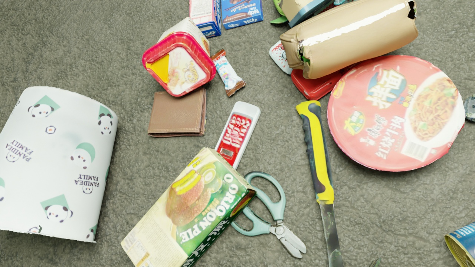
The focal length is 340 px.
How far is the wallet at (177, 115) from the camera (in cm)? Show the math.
Opposite edges: (150, 113), (205, 113)
True size ≈ 11.3 cm
Apparent size = 205 − 150 = 55 px
Depth = focal length × true size / apparent size = 340 × 11.3 / 55 = 69.9 cm
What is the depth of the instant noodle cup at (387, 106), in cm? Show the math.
Opposite edges: (327, 113), (465, 113)
True size ≈ 22.4 cm
Apparent size = 465 − 327 = 138 px
Depth = focal length × true size / apparent size = 340 × 22.4 / 138 = 55.2 cm
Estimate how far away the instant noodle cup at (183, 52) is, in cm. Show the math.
Opposite edges: (163, 32), (204, 84)
True size ≈ 13.1 cm
Apparent size = √((204 − 163)² + (84 − 32)²) = 66 px
Depth = focal length × true size / apparent size = 340 × 13.1 / 66 = 67.5 cm
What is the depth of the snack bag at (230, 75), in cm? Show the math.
Opposite edges: (214, 53), (238, 90)
True size ≈ 9.0 cm
Apparent size = √((238 − 214)² + (90 − 53)²) = 44 px
Depth = focal length × true size / apparent size = 340 × 9.0 / 44 = 69.5 cm
